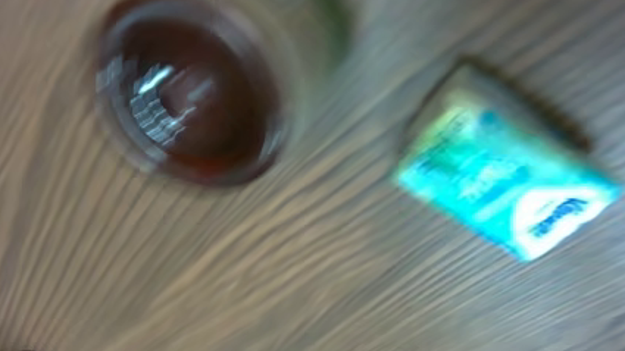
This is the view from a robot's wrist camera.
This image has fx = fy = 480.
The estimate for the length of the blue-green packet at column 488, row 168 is 7.6 centimeters.
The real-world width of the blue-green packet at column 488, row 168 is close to 4.9 centimeters.
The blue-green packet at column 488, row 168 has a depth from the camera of 18.2 centimeters.
